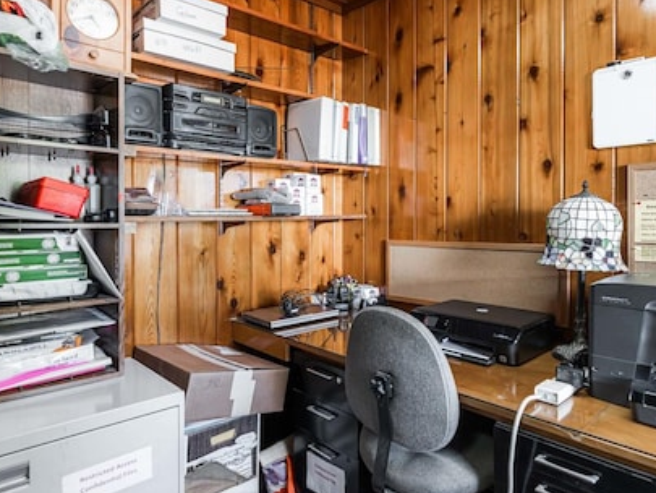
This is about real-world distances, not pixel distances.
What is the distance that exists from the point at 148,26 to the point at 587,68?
5.45 feet

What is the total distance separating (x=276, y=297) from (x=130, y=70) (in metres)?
1.23

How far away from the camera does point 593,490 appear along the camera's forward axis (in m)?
1.09

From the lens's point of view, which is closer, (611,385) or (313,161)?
(611,385)

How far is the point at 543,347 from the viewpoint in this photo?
171 centimetres

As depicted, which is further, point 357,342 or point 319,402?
point 319,402

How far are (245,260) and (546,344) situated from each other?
140 centimetres

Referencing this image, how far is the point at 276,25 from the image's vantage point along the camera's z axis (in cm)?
227

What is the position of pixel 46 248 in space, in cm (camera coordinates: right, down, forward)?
(-86, 1, 157)

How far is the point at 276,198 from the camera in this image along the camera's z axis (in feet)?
7.37

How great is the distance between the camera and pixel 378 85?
2.56 metres

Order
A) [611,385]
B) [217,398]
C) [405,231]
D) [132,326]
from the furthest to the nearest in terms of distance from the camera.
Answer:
[405,231]
[132,326]
[217,398]
[611,385]

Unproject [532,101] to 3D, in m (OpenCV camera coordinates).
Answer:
(0.84, -0.59, 1.93)

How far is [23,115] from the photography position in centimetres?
154

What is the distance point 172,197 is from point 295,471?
1267mm

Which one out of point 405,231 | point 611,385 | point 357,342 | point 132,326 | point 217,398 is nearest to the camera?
point 611,385

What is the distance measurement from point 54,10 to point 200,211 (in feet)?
2.73

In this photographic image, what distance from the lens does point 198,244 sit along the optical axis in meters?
2.25

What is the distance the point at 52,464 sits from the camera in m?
1.30

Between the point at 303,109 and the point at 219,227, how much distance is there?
70 centimetres

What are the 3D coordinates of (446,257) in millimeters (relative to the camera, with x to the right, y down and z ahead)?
(552, 48, 2233)

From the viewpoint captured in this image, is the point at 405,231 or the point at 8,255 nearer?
the point at 8,255

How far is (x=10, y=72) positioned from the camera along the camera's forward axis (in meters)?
1.67
